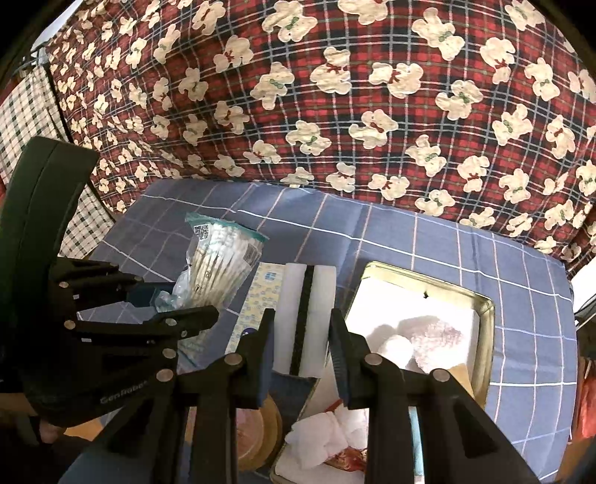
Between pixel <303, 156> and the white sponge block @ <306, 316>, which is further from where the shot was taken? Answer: Pixel <303, 156>, I'd say.
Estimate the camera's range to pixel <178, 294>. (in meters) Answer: Pixel <178, 294> sits about 0.146 m away.
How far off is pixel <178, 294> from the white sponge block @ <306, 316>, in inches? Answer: Best guess: 3.8 in.
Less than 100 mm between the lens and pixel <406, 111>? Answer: No.
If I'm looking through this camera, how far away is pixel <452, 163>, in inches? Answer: Somewhere near 11.7 in.
